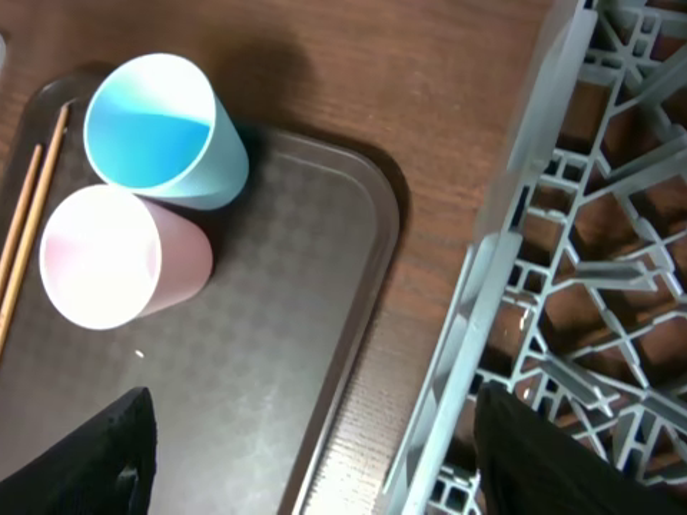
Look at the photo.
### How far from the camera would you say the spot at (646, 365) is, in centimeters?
26.7 cm

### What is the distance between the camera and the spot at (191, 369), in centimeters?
31.9 cm

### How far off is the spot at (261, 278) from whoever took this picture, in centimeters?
31.3 cm

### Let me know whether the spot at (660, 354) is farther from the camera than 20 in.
no

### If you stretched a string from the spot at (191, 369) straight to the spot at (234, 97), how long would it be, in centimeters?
19.4 cm

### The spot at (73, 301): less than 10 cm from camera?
no

